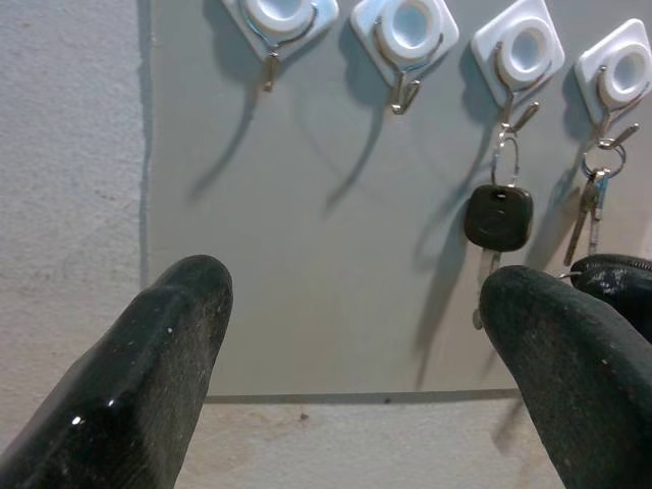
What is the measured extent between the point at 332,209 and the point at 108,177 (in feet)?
0.352

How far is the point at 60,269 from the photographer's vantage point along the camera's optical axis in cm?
20.0

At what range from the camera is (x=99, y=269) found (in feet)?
0.666

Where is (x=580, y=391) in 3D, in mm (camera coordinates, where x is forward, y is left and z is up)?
(67, -41, -24)

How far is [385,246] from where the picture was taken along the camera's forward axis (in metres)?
0.226

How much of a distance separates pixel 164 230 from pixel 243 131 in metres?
0.062

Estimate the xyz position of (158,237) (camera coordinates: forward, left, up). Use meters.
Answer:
(0.203, 0.084, 0.003)

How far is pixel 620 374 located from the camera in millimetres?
61

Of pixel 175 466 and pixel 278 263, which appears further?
pixel 278 263

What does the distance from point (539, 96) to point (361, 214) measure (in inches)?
4.48

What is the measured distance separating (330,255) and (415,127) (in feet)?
0.258

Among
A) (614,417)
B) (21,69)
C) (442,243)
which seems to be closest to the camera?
(614,417)

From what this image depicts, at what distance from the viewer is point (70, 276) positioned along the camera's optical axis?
7.94 inches

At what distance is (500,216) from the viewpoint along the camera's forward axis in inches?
8.36

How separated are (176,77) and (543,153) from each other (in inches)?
7.61

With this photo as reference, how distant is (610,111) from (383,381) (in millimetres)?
201

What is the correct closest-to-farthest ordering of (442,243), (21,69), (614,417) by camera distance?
(614,417)
(21,69)
(442,243)

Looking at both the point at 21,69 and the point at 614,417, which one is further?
the point at 21,69

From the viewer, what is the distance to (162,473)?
68mm

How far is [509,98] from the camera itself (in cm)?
21.3

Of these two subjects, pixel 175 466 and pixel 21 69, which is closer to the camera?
pixel 175 466

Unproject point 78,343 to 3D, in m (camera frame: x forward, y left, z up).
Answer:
(0.213, 0.129, -0.052)

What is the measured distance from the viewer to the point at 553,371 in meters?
0.074
